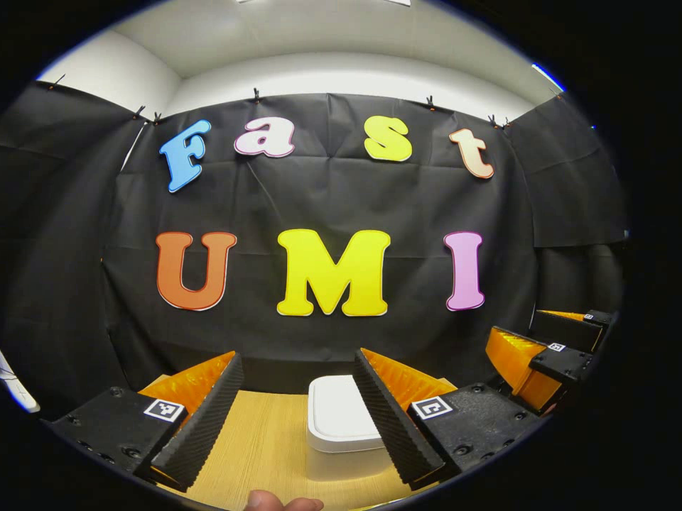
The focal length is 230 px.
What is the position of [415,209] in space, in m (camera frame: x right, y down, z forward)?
(0.253, -0.175, 0.722)

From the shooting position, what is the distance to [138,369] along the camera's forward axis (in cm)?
52.2

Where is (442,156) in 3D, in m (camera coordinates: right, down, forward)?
(0.415, -0.433, 0.754)

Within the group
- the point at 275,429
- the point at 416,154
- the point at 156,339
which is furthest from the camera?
the point at 416,154

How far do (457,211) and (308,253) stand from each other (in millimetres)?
545

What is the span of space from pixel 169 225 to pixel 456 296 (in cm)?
101.8

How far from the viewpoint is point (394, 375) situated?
0.105 m

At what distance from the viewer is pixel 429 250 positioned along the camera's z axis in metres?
0.709

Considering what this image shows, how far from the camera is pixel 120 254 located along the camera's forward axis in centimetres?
54.7

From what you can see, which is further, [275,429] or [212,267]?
[212,267]

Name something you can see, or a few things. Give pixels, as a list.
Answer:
- counter (268, 441)

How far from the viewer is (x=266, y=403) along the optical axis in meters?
0.536

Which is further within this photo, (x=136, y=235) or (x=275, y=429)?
(x=136, y=235)

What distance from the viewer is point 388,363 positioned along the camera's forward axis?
0.119m

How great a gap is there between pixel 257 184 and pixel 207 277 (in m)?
0.381

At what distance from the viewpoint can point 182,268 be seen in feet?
2.000

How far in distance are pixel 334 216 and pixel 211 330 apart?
0.566m

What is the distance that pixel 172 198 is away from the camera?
2.071ft
